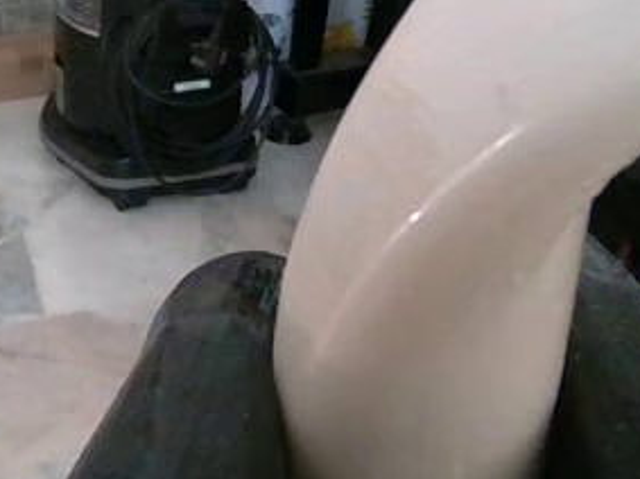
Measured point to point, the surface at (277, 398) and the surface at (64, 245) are 127 centimeters apart.
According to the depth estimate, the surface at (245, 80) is 133 centimeters from the camera.
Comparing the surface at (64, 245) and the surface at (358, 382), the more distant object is the surface at (64, 245).
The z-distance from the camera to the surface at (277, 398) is 7 centimeters.
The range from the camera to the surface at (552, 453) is 7 centimeters.
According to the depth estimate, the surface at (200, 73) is 128 centimeters from the camera.
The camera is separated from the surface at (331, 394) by 6 centimeters.
